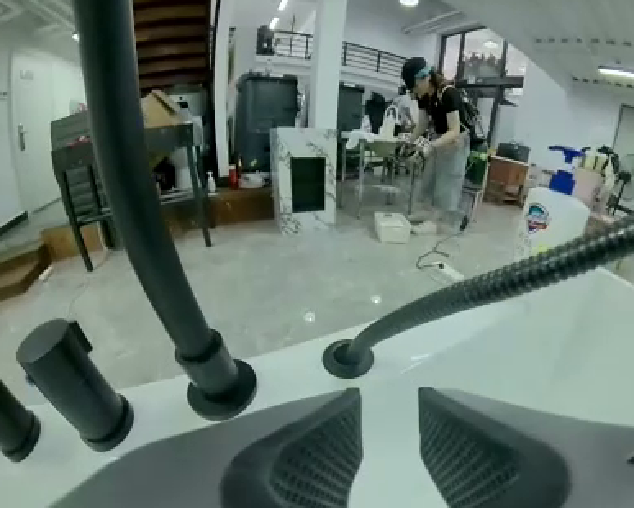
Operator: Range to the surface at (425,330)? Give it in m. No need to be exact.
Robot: Around 0.22 m
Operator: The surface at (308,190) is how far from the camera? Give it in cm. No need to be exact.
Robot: Around 192 cm
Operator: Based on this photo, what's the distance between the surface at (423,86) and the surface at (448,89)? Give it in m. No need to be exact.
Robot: Around 0.19 m
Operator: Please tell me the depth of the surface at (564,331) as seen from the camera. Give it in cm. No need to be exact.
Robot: Around 32 cm
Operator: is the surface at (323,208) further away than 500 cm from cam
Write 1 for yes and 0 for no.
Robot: 0
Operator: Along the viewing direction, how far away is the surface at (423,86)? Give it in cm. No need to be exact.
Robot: Around 143 cm
